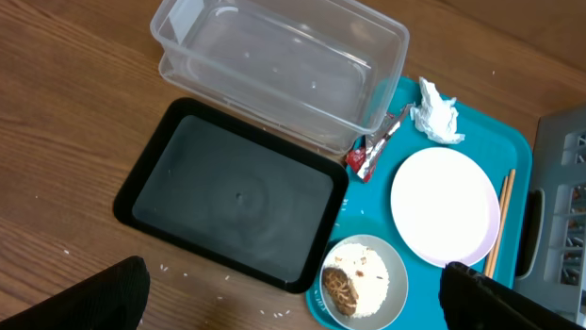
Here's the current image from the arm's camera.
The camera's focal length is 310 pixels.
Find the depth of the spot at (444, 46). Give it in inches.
Roughly 22.5 inches
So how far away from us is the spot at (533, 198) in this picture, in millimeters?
Roughly 508 millimeters
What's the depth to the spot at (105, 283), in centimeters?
Roughly 7.5 centimeters
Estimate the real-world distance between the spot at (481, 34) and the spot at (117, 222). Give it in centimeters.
Roughly 71.5 centimeters
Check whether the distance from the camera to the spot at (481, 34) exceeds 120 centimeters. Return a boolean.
False
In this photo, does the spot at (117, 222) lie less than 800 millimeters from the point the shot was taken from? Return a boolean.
True
